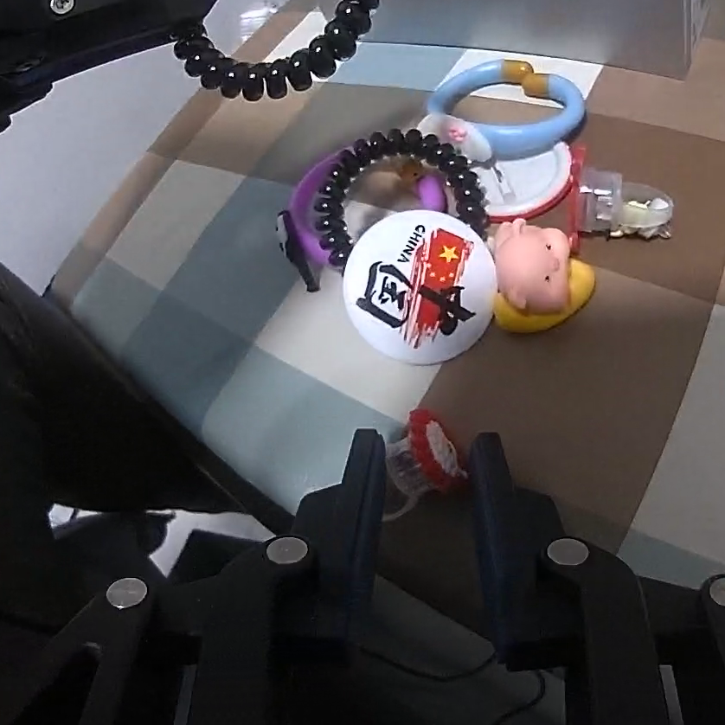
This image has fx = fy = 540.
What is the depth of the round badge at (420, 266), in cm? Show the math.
Physical span: about 4.1 cm
Endpoints: (407, 362), (429, 211)
Apparent span = sqrt((429 - 407)^2 + (362 - 211)^2) = 153 px
Distance from the camera = focal length * physical span / apparent span = 540 * 4.1 / 153 = 14.5 cm
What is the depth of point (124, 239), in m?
0.23
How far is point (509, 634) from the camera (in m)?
0.06
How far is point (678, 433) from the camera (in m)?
0.11
